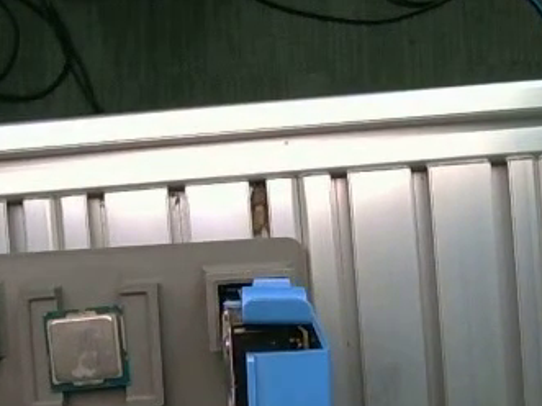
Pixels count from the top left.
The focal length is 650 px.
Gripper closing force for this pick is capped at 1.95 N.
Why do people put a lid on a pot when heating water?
It keeps the heat in so the water boils sooner.
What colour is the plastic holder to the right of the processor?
The plastic holder is blue.
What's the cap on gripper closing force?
1.95 N
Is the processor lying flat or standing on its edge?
Lying flat
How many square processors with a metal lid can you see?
Just one
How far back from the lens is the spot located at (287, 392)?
0.156 metres
